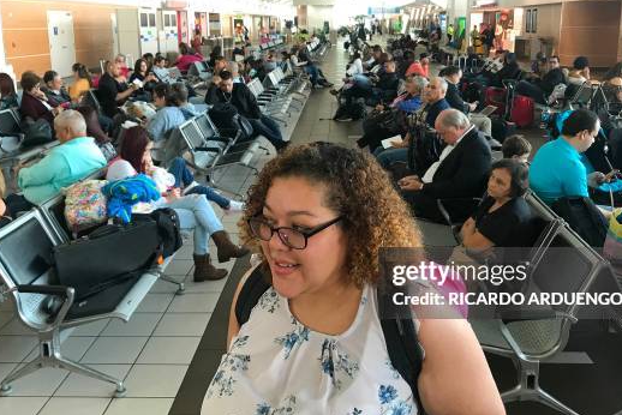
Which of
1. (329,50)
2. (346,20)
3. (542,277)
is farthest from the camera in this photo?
(346,20)

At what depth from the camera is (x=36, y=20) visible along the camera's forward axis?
17404 millimetres

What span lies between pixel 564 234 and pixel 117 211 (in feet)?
8.43

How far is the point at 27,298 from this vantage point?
131 inches

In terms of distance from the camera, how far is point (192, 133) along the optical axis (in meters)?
7.08

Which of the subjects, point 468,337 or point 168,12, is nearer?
point 468,337

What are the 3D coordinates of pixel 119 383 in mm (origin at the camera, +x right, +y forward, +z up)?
(-1001, 3327, -919)

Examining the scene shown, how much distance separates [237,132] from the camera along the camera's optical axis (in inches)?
319

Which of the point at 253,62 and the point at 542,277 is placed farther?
the point at 253,62

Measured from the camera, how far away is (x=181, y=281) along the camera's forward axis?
4824 mm

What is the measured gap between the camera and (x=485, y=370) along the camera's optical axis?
4.30ft

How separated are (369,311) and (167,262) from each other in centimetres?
305

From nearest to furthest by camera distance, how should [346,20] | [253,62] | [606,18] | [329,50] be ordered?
1. [253,62]
2. [606,18]
3. [329,50]
4. [346,20]

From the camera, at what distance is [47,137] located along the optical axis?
308 inches

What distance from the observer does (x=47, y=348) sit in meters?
3.35

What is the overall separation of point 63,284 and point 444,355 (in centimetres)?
268

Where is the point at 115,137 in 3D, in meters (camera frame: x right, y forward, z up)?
(-2.41, 7.85, 0.87)

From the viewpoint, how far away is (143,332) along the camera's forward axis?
159 inches

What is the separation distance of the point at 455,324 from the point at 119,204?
3.02m

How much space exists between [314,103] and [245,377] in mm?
14194

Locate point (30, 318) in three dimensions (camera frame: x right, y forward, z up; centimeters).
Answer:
(-145, 328, -57)

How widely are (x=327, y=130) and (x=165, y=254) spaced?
7.68m

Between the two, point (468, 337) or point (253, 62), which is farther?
point (253, 62)
